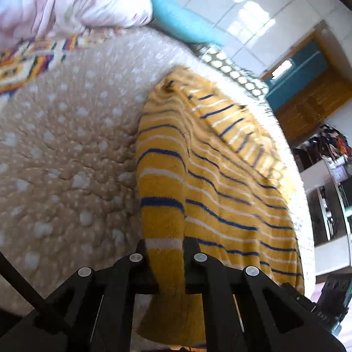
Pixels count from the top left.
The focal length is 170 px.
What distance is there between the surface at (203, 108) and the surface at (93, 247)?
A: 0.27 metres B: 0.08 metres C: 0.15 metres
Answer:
A
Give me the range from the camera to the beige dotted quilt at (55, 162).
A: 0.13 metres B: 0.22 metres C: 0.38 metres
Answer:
A
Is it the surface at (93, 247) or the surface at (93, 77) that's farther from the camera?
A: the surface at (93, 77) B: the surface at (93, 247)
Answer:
A
